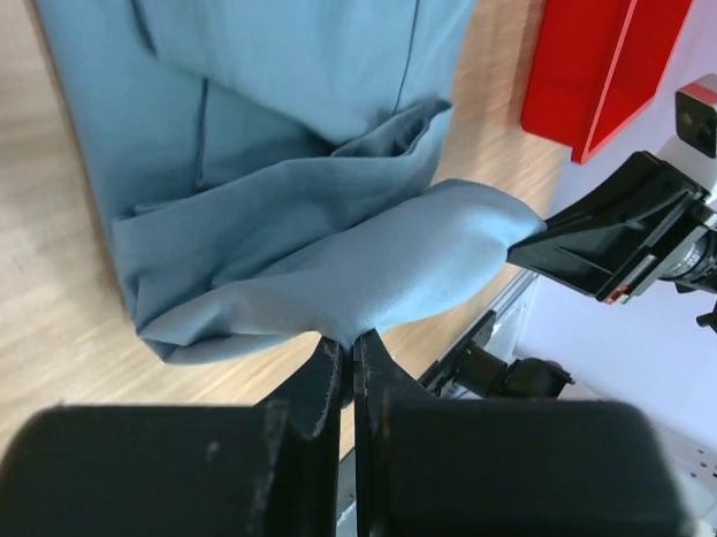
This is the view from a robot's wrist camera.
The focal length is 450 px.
1. distance from pixel (x=549, y=292) to pixel (x=594, y=96)? In centimetres, please. A rough figure will do.
Around 53 centimeters, point to point.
2. camera to pixel (x=334, y=114) distance pls
In centimetres, please. A rough figure will do.
The camera is 24 centimeters from pixel (x=334, y=114).
3. Between pixel (x=594, y=96) and pixel (x=549, y=292), which is further from where the shot was taken?
Pixel (x=549, y=292) is deeper.
4. Pixel (x=403, y=25) nearer to the lens than pixel (x=321, y=475)?
nope
5. What is the distance between the camera and pixel (x=663, y=398)? In centimetres, please. A rough figure will do.
80 centimeters, roughly.
6. Distance of pixel (x=635, y=194) from the lens? In centimetres, please. A rough figure will do.
31 centimeters or so.
7. Next, the distance between pixel (x=635, y=194) and pixel (x=663, y=398). In centimetres, please. A rough figure will do.
approx 67 centimeters
